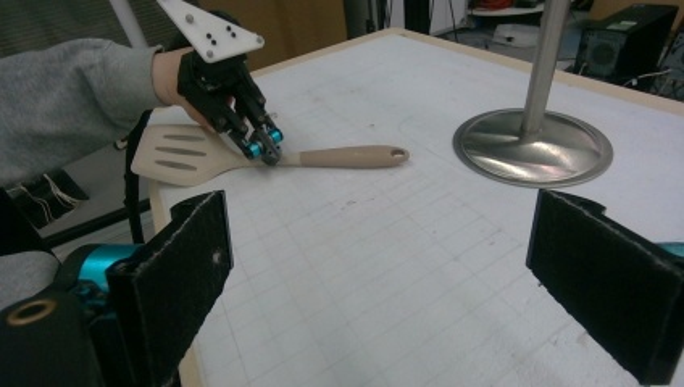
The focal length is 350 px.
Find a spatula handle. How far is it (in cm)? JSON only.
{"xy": [371, 157], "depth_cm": 35.9}
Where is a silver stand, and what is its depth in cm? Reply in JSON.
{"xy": [528, 157], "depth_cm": 33.6}
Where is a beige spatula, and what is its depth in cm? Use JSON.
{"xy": [184, 155], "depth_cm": 41.9}
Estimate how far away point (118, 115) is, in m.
0.39
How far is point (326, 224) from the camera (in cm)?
31.1
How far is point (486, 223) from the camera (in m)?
0.29
